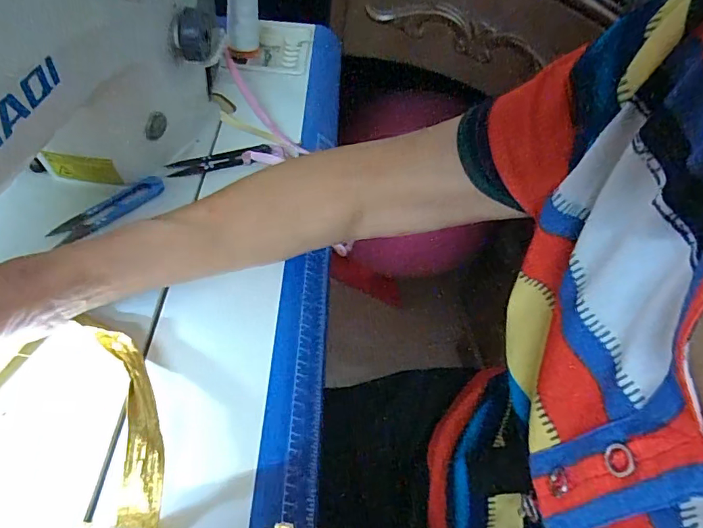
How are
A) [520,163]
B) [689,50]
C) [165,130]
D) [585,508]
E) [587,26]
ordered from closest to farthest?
[689,50] < [585,508] < [520,163] < [165,130] < [587,26]

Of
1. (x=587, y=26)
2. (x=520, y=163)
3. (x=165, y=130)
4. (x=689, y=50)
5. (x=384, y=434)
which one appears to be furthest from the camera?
(x=587, y=26)

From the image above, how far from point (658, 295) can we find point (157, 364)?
29.3 cm

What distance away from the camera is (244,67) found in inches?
20.78

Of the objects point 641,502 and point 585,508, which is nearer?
point 641,502

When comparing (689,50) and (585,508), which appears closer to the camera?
(689,50)

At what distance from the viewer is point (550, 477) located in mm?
269

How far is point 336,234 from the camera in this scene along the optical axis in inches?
13.52

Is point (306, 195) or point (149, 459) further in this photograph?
point (306, 195)

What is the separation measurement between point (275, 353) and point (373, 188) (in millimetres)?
137

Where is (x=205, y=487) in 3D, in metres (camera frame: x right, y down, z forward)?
(-0.087, 0.130, 0.271)

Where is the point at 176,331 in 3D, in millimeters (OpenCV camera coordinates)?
(-129, 49, 326)

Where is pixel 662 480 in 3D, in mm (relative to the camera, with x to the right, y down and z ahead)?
(130, 91, 217)

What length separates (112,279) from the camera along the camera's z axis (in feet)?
0.913

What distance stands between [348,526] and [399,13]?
2.466 ft

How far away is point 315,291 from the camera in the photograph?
377 mm

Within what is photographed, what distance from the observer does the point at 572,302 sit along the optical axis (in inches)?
10.44

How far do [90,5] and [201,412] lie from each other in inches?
10.48

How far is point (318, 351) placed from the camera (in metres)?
0.351

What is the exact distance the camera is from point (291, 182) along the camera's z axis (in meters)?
0.322

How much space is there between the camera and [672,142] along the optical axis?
212 mm

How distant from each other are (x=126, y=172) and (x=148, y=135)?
41 mm

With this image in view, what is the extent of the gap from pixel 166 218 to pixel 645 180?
267 millimetres
